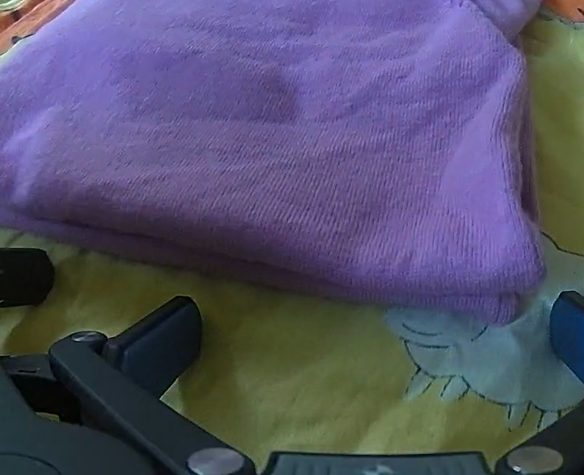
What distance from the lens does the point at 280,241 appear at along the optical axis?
14.0cm

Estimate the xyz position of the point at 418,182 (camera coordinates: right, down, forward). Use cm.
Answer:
(3.4, -1.5, 14.5)

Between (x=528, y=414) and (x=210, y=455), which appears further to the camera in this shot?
(x=528, y=414)

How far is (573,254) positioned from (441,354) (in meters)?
0.05

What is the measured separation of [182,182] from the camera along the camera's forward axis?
0.15m

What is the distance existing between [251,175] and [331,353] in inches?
2.17

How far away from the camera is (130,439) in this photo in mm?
69

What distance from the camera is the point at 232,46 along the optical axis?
19.7 centimetres

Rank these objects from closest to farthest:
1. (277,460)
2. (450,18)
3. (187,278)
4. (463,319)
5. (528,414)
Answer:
1. (277,460)
2. (528,414)
3. (463,319)
4. (187,278)
5. (450,18)

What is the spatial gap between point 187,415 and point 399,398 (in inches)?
2.02

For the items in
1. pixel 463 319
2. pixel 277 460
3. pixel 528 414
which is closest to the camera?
pixel 277 460

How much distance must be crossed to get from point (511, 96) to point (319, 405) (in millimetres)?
100

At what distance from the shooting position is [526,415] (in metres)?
0.11

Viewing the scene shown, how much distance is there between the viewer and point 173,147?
0.547ft

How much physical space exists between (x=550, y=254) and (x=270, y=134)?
92 millimetres

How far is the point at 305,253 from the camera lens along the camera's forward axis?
137 millimetres

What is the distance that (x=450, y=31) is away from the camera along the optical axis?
181mm

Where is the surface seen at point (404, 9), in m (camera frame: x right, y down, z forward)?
(0.044, -0.091, 0.202)

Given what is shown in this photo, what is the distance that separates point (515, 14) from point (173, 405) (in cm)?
20.4

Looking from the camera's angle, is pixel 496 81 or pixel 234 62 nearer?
pixel 496 81

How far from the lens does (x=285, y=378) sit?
13.2 cm

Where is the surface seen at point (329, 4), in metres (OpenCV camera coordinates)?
(0.014, -0.096, 0.211)

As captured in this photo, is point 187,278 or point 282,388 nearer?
point 282,388
